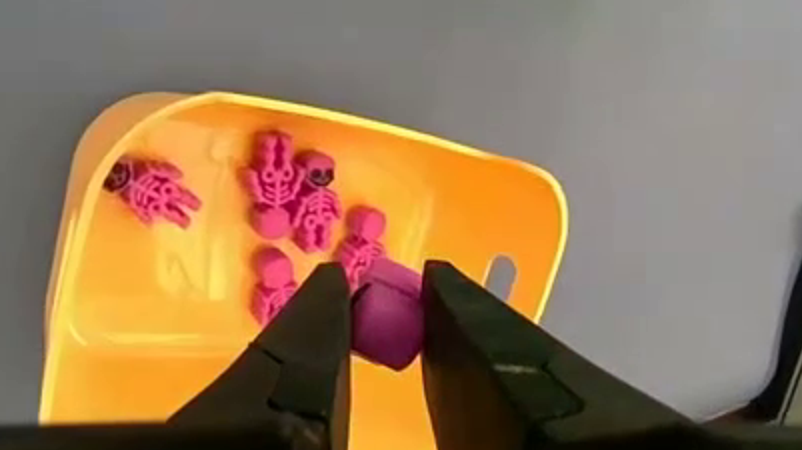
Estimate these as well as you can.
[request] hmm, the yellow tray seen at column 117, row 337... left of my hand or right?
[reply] left
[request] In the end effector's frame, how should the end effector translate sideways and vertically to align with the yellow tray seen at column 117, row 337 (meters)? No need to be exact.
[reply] 0.07 to the left / 0.06 down
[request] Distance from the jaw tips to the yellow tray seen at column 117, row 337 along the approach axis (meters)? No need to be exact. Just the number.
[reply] 0.08
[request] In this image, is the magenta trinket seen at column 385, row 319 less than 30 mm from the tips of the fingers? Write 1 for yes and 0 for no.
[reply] 1
